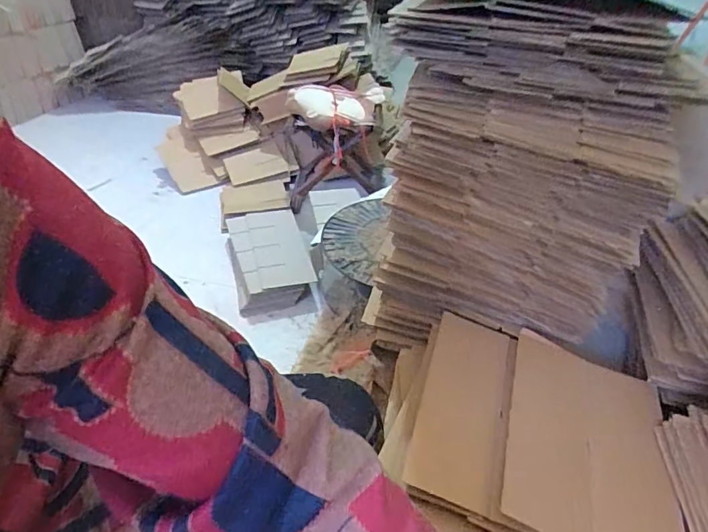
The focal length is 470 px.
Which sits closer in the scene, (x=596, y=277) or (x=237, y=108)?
(x=596, y=277)

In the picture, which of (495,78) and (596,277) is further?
(596,277)

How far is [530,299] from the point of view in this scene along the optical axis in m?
0.491

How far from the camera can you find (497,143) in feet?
1.342

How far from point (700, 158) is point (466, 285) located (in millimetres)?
305

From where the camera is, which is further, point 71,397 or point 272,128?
point 272,128

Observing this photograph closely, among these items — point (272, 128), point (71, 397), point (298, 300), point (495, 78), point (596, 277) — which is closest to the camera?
point (71, 397)

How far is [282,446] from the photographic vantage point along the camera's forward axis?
0.756ft

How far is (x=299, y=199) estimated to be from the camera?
60.16 inches

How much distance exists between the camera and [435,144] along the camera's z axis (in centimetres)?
42.7

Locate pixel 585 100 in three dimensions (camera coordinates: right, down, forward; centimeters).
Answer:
(19.7, -14.1, 39.8)

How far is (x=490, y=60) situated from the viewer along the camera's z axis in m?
0.405

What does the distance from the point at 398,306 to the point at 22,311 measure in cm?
43.9

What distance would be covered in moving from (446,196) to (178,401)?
0.332 meters

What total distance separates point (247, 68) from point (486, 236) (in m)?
1.877

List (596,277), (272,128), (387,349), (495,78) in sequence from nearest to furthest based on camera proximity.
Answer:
(495,78)
(596,277)
(387,349)
(272,128)

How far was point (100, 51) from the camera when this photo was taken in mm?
1918

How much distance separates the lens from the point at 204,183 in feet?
5.185

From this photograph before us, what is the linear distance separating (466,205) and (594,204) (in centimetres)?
11.1

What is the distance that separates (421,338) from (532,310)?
0.442 feet

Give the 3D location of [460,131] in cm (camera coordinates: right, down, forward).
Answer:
(9.4, -11.8, 41.1)

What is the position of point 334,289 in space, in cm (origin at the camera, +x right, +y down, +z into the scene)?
(-3.5, 4.1, 82.1)

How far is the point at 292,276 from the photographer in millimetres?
1122
